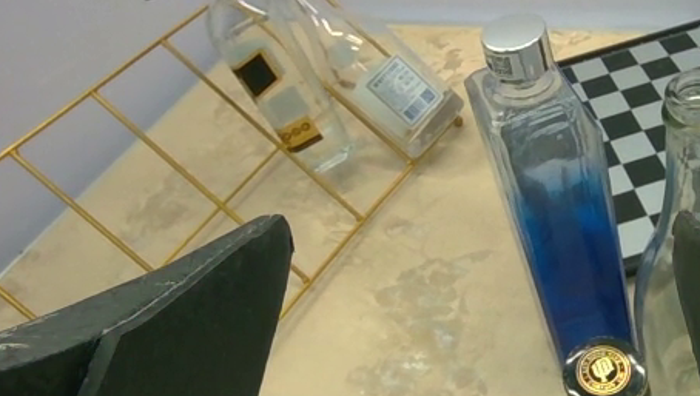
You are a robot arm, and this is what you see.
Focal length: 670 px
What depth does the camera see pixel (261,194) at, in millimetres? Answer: 820 mm
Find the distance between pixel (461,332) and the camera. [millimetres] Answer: 586 mm
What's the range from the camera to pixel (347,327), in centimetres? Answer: 63.9 cm
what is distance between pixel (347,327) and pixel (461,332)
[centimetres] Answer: 11.1 cm
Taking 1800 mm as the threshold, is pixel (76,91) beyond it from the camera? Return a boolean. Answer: False
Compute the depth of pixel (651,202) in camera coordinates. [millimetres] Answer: 572 mm
